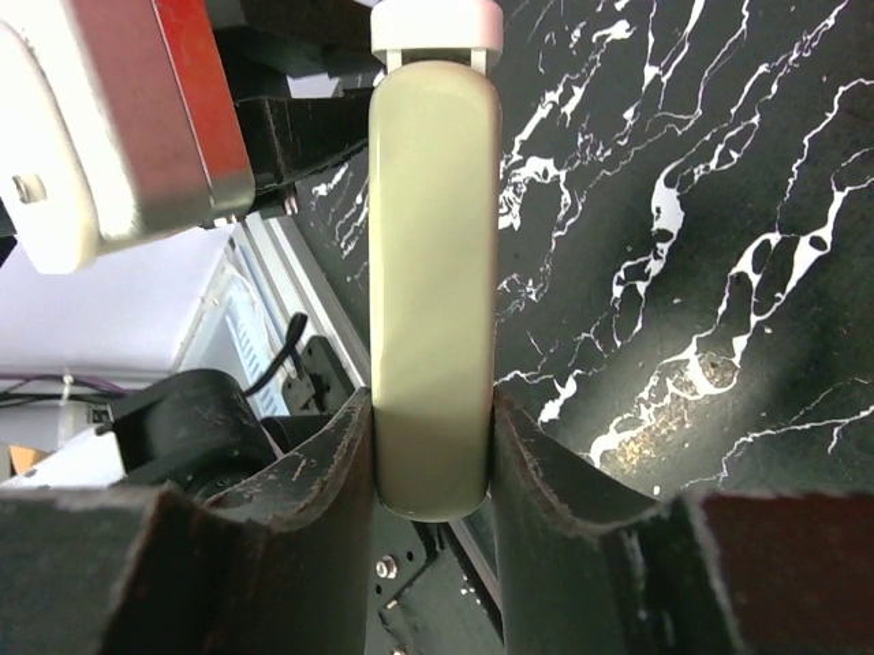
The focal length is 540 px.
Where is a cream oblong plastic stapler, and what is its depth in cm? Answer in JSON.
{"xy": [434, 108], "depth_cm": 10.7}
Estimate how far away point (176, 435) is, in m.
0.281
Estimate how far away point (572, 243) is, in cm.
28.2
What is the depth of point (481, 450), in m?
0.125
